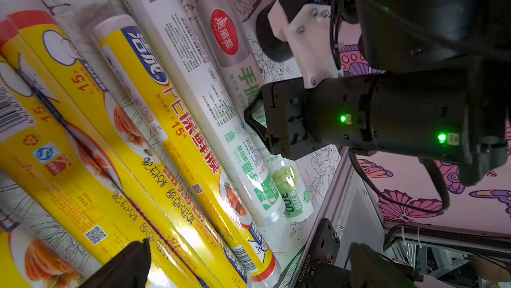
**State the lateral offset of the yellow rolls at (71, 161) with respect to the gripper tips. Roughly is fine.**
left by 12 cm

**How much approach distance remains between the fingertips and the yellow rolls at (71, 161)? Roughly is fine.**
6 cm

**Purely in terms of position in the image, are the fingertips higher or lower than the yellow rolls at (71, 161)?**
lower

